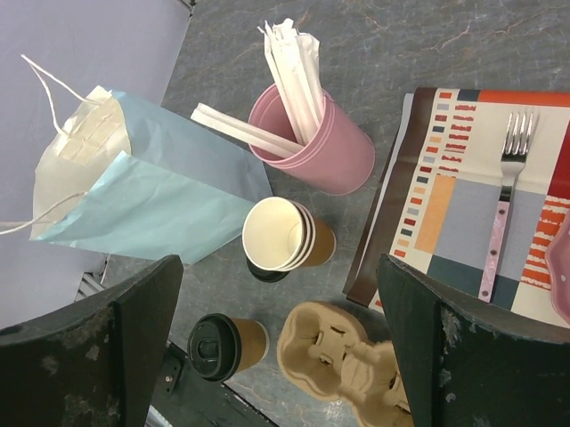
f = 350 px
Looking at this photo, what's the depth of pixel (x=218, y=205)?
Around 0.49 m.

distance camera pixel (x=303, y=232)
Close to 0.40 m.

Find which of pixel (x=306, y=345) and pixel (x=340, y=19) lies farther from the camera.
Pixel (x=340, y=19) is further away.

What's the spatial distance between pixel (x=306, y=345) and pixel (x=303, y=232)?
Somewhere around 0.17 m.

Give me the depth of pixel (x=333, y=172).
Roughly 0.43 m.

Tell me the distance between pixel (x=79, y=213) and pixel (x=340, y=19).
0.49 m or so.

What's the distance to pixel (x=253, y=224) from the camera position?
0.45 m, roughly.

